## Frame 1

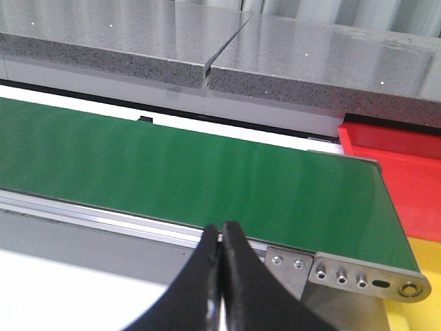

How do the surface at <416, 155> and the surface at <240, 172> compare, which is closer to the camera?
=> surface at <240, 172>
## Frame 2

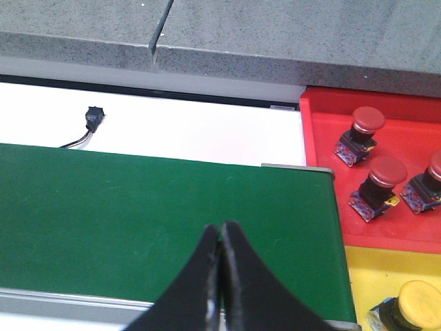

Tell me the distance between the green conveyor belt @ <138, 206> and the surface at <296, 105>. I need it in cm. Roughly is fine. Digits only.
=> 31
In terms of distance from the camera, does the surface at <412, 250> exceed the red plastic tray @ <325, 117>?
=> no
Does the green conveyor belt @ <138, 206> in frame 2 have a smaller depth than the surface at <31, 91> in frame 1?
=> yes
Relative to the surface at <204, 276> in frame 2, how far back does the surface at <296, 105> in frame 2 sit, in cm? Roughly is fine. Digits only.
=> 45
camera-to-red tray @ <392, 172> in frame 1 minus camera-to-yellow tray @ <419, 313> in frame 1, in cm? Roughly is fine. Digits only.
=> 19
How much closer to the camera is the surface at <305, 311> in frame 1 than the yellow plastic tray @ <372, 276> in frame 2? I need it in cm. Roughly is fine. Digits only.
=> 29
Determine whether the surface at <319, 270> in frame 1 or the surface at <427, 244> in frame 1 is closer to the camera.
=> surface at <319, 270> in frame 1
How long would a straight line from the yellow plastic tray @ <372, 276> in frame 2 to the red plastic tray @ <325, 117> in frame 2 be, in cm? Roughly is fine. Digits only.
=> 24
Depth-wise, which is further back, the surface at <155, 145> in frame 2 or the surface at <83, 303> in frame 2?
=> surface at <155, 145> in frame 2
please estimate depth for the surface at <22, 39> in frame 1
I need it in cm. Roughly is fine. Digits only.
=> 55
